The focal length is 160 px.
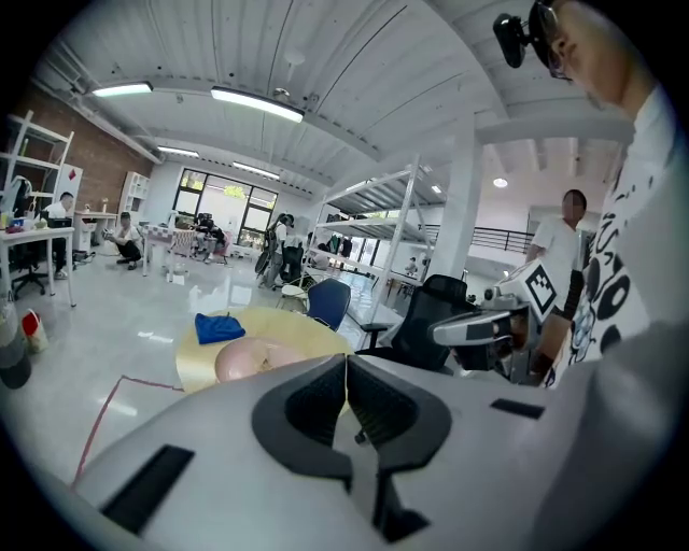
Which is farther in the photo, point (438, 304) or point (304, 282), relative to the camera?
point (304, 282)

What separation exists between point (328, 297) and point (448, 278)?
3.318 feet

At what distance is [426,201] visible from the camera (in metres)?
1.588

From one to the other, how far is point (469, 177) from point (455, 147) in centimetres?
45.3

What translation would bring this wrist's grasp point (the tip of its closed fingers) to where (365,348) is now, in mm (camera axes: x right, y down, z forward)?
(170, 552, 1186)

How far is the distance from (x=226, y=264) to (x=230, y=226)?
1.693 meters

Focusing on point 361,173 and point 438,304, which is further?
point 361,173

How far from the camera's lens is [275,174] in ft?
12.248

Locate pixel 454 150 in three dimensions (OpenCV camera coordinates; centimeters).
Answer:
(114.8, -131.1, 124.9)

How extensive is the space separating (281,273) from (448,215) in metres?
2.768

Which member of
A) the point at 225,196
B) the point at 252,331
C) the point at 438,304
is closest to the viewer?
the point at 252,331

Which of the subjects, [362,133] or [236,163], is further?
[236,163]

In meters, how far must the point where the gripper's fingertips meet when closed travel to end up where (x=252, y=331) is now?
0.555

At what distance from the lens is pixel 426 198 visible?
1.509 m

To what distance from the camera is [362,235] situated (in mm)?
2449

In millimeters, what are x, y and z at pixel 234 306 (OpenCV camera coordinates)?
(-1601, 440, 2099)

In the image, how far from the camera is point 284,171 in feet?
13.484

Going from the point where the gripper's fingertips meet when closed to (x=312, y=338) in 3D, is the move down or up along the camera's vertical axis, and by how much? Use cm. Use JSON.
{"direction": "down", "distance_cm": 19.9}

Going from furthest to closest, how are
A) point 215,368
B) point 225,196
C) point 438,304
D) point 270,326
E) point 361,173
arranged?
point 225,196, point 361,173, point 438,304, point 270,326, point 215,368

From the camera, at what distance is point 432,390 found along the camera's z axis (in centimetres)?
5.3

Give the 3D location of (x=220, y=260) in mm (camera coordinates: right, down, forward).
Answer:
(-3387, -414, 3832)

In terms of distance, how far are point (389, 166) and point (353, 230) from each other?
1345 mm

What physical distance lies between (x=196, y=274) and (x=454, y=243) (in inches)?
159.63

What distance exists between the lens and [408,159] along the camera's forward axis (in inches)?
80.44

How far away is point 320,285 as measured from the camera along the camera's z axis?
154.7 cm

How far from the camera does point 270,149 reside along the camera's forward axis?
290.8 cm

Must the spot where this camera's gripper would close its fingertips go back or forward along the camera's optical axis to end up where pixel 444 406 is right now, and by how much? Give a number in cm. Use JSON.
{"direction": "back", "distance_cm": 6.7}
